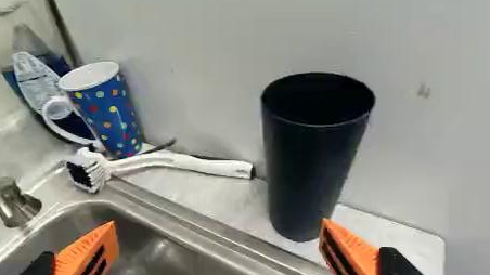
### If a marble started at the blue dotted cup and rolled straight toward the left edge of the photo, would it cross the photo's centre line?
No.

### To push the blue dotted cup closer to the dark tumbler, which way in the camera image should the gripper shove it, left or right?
Right.

